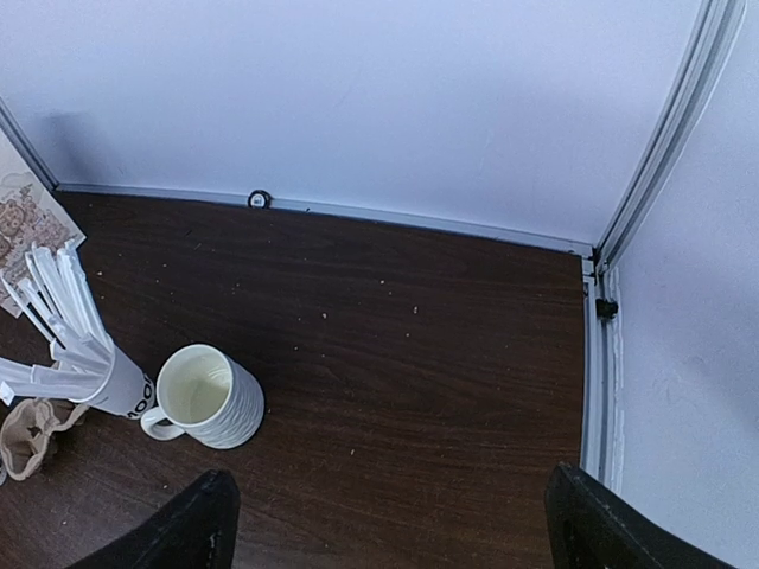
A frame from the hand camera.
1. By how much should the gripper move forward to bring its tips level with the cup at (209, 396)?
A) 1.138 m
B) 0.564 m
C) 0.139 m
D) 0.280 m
D)
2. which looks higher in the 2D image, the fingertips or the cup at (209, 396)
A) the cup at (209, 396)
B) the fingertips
A)
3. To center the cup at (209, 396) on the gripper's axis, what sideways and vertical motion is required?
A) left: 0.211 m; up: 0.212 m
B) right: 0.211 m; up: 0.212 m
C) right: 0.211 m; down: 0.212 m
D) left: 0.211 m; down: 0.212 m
D)
